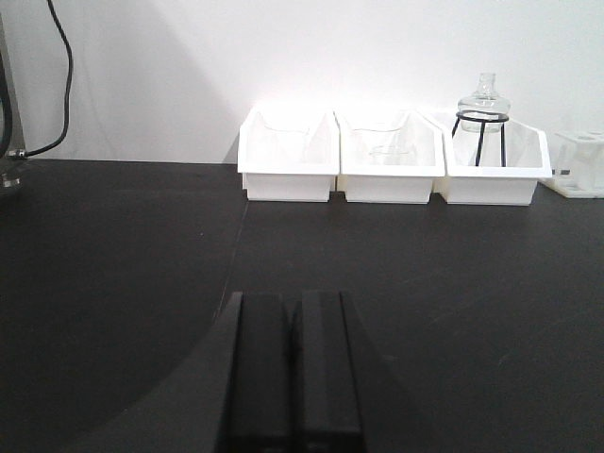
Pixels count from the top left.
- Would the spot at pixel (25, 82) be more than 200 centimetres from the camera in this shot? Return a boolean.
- false
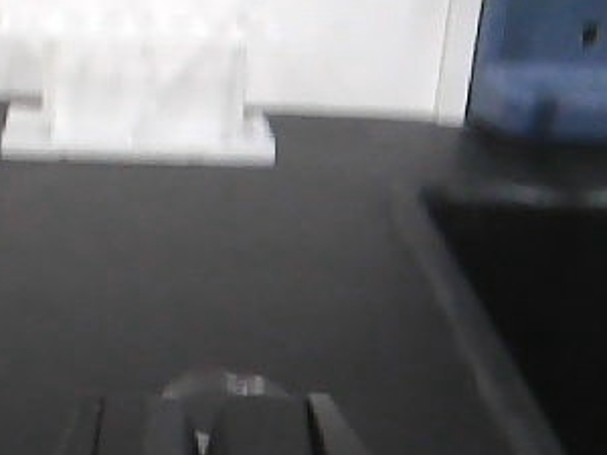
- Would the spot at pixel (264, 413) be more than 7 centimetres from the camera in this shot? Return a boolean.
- true
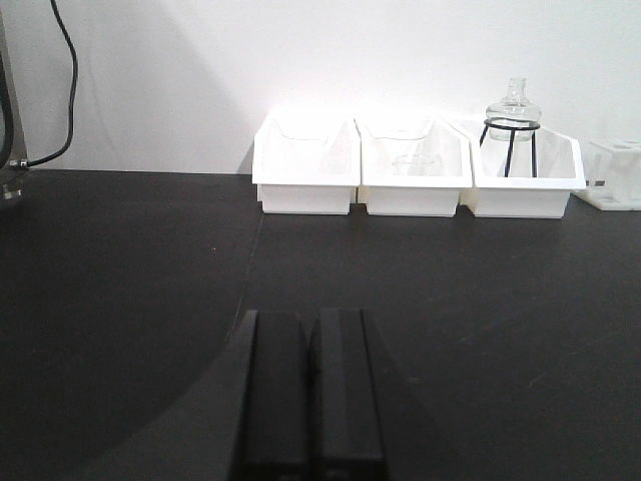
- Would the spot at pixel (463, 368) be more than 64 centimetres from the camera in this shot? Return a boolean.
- false
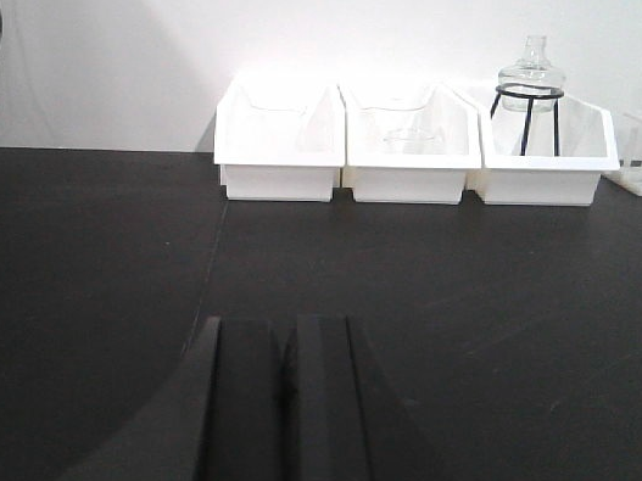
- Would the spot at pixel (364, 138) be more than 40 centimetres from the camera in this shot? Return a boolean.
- true
